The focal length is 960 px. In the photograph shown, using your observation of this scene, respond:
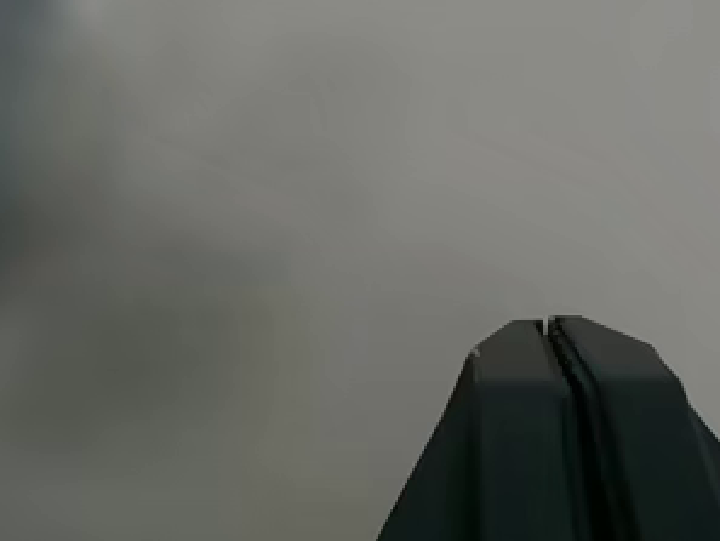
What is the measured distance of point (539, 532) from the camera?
0.06 metres

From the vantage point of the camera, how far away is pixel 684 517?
63 mm

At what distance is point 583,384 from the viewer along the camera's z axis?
74mm

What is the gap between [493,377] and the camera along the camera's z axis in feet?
0.25

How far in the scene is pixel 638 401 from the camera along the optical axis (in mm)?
71

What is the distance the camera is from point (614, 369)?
0.242ft

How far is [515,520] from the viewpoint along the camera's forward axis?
0.06m
